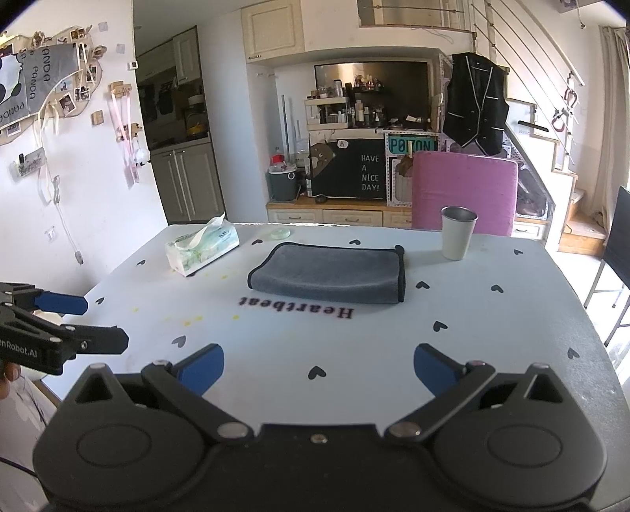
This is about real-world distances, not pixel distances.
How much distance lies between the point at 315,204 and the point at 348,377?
2083 millimetres

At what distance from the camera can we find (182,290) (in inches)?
23.46

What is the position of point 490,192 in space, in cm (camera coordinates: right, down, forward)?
(113.1, -54.0, 167.1)

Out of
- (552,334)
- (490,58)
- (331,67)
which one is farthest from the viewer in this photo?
(331,67)

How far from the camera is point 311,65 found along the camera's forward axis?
206.1cm

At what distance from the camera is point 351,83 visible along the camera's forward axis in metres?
1.939

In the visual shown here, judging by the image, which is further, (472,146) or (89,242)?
(472,146)

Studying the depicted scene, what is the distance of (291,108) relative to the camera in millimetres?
2350

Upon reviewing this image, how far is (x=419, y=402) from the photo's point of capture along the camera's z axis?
1.105 ft

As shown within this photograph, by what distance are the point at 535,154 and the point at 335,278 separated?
81.13 inches

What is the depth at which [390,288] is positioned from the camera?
49.3 cm

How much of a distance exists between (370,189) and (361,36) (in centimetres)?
118.6

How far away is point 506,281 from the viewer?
520mm

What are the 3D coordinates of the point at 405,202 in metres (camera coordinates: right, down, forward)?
(0.643, -0.542, 2.118)

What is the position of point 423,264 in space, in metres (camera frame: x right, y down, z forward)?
(0.219, -0.019, 0.601)

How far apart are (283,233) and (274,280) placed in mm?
255

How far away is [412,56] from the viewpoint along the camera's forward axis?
1777 millimetres

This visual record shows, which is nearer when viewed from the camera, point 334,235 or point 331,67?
point 334,235

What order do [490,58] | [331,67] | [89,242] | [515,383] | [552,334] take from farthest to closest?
1. [331,67]
2. [490,58]
3. [89,242]
4. [552,334]
5. [515,383]

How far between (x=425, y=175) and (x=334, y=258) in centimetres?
141.4

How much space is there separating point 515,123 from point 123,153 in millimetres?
2383

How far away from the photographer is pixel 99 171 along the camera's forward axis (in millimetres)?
937

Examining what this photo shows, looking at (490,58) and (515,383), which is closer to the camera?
(515,383)
